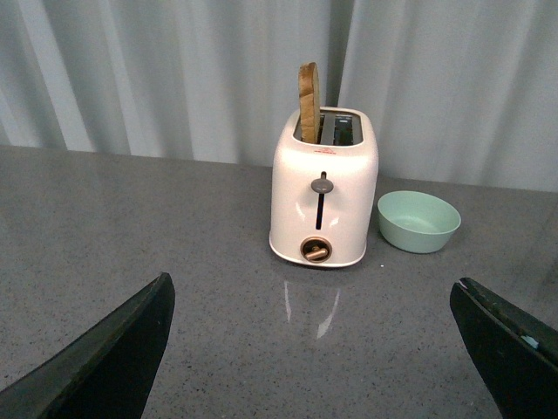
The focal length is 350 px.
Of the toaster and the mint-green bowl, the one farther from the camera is the mint-green bowl.
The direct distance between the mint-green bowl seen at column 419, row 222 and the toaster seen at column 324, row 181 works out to 0.271 m.
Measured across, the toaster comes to 0.119 m.
